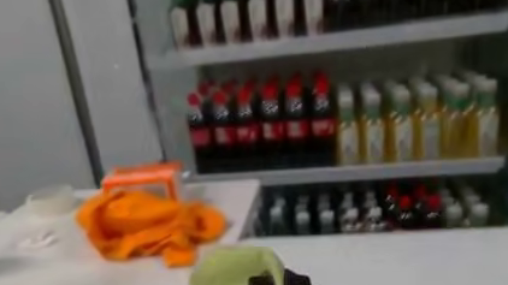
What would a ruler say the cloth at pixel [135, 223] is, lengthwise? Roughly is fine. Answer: Around 25 cm
